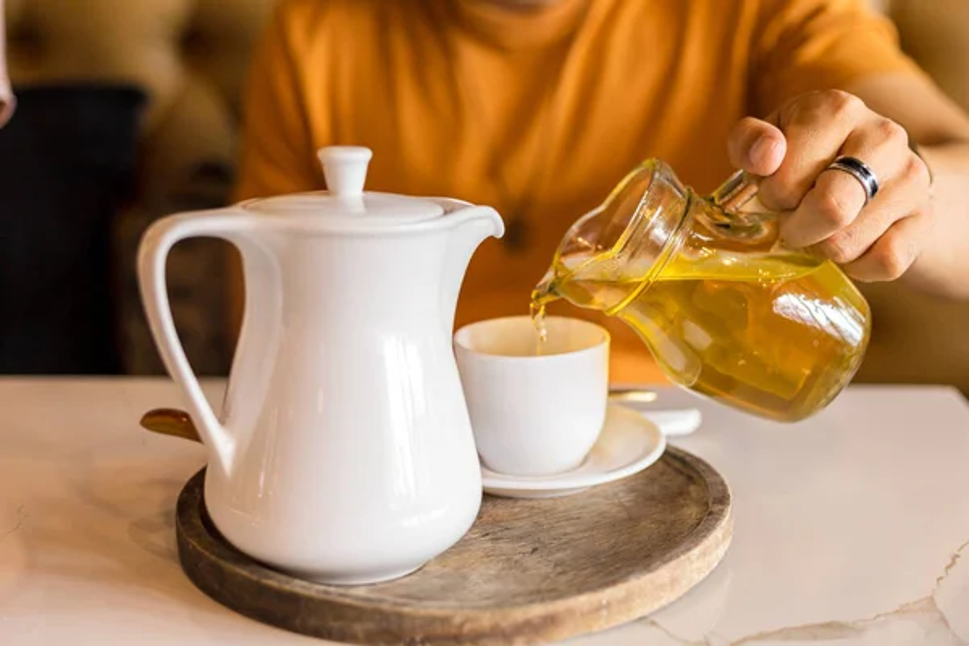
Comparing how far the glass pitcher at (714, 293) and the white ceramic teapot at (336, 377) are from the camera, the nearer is the white ceramic teapot.
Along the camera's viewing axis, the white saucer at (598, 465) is 0.833 m out.
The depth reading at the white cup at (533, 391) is 0.799 m.
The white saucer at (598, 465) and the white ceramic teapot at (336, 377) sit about 0.186 m from each other.
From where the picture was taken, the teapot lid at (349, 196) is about 0.725 m away.
